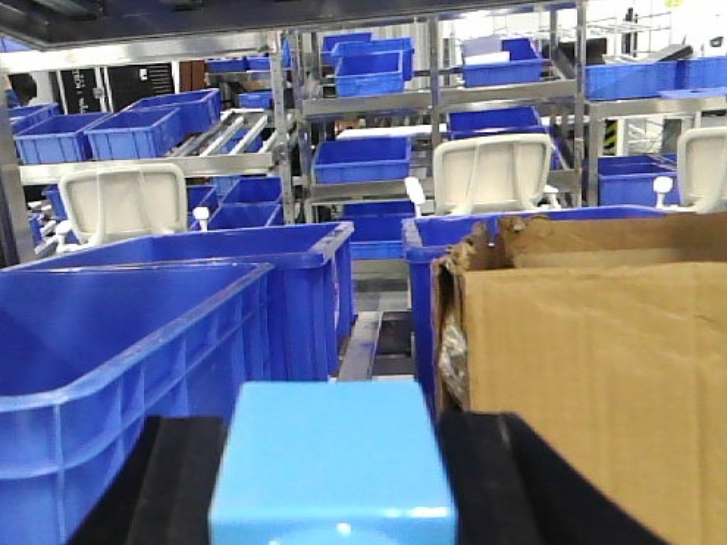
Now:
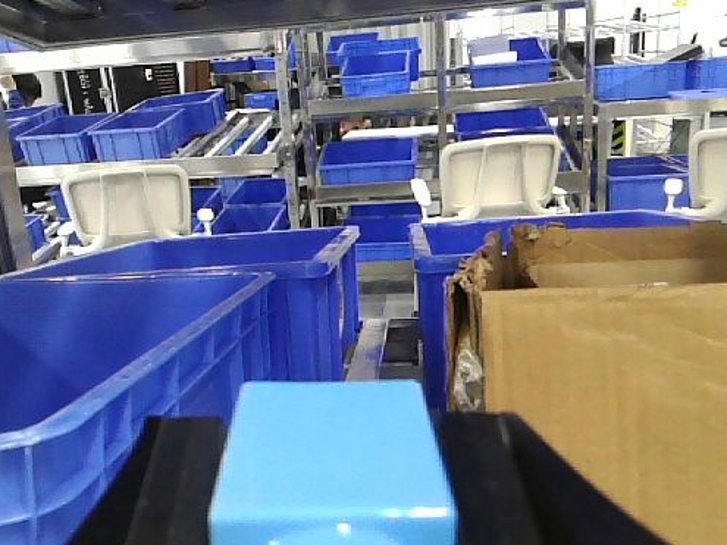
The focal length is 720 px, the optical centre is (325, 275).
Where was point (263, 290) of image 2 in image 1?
[262, 279]
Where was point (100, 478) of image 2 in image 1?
[119, 439]
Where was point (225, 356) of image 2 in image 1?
[227, 338]
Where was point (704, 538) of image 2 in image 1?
[668, 496]
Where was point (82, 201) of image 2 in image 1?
[79, 200]
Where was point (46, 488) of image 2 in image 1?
[70, 445]
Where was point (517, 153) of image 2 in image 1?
[509, 152]
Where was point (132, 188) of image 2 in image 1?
[129, 187]
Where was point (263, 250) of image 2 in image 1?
[260, 244]
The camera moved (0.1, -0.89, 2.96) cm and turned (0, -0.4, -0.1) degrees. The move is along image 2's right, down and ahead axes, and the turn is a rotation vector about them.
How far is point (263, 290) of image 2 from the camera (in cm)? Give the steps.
Same point in image 1: (262, 279)
Lens distortion: small
Without the rotation = (262, 279) rotated by (0, 0.4, 0.1) degrees = (267, 279)
Parallax in y = 279 − 290 = -11 px
Pixels from centre = 279 − 275 = 4 px
Depth = (focal length × move down − pixels from centre × move ahead) / parallax = (720 × (-0.89) − 4 × 2.96) / (-11) = (-640.8 − 11.84) / (-11) = -652.64 / (-11) = 59.3 cm
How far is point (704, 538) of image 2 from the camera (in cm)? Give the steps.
Same point in image 1: (668, 496)
Lens distortion: small
Without the rotation = (668, 496) rotated by (0, 0.4, 0.1) degrees = (674, 497)
Parallax in y = 497 − 538 = -41 px
Pixels from centre = 497 − 275 = 222 px
Depth = (focal length × move down − pixels from centre × move ahead) / parallax = (720 × (-0.89) − 222 × 2.96) / (-41) = (-640.8 − 657.12) / (-41) = -1297.92 / (-41) = 31.7 cm
